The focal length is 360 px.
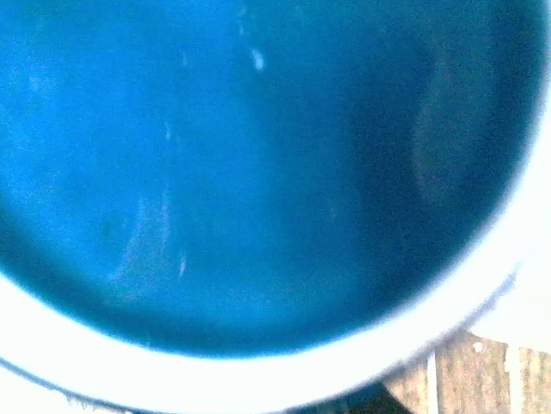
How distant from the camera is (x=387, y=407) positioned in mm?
53

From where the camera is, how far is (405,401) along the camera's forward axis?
15.9 cm

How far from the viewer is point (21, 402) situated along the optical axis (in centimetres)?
14.8

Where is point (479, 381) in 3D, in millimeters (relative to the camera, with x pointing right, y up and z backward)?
(90, -77, -160)

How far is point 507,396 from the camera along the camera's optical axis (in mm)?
162

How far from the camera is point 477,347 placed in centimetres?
15.8

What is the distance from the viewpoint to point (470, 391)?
161 mm

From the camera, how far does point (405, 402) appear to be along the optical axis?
15.9 cm

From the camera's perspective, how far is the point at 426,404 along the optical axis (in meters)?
0.16

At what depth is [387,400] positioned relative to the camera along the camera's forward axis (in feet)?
0.18
